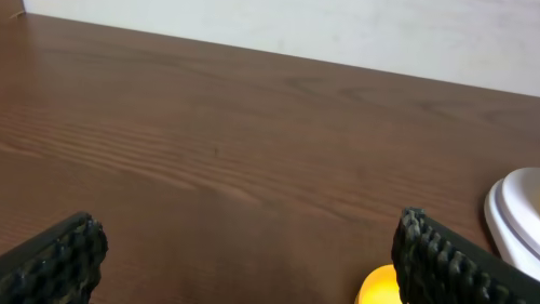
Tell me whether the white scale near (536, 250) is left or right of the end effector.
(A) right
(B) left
A

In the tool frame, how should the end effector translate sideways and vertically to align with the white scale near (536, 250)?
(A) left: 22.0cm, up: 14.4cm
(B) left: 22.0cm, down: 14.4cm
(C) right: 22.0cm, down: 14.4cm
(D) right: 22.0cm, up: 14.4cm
C

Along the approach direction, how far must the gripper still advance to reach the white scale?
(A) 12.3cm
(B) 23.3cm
A

